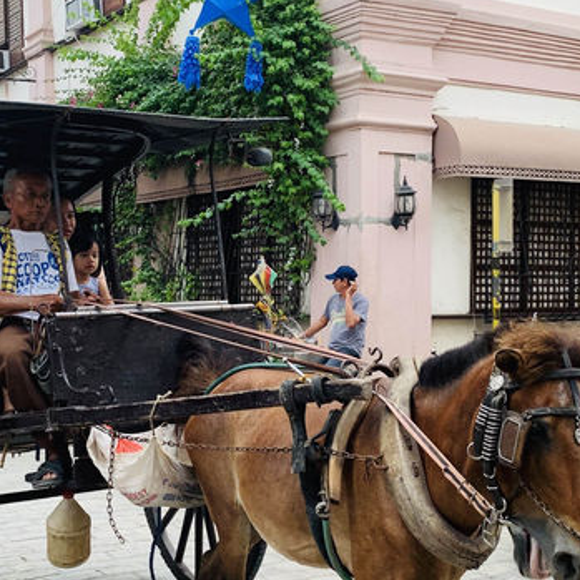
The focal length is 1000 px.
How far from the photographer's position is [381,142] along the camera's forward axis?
431 inches

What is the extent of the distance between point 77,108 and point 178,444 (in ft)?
5.26

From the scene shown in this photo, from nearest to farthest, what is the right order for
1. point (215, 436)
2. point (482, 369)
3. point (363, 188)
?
point (482, 369) < point (215, 436) < point (363, 188)

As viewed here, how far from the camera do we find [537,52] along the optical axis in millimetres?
12284

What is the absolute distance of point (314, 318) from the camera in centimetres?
1137

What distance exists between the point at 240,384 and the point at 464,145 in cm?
734

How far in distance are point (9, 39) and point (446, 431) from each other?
17.8 m

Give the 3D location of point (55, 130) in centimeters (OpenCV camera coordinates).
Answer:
(-107, -73, 459)

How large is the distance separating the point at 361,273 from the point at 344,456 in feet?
24.9

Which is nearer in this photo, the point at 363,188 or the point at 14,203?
the point at 14,203

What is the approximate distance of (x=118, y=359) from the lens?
456 centimetres

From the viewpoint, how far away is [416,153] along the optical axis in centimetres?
1116

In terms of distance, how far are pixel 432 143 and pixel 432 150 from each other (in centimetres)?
7

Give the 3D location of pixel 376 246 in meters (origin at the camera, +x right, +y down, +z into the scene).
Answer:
(0.92, -0.46, 10.86)

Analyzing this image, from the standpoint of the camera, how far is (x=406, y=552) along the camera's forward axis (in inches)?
125

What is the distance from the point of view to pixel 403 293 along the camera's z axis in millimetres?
11036

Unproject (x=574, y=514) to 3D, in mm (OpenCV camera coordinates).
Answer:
(797, 630, 2812)

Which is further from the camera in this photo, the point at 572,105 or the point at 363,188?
the point at 572,105

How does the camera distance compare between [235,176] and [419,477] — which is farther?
[235,176]

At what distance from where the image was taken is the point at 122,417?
13.9 feet

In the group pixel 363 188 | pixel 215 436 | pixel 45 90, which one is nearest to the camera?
pixel 215 436

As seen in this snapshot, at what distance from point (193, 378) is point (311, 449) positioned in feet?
4.84

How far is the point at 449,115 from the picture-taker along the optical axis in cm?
1165
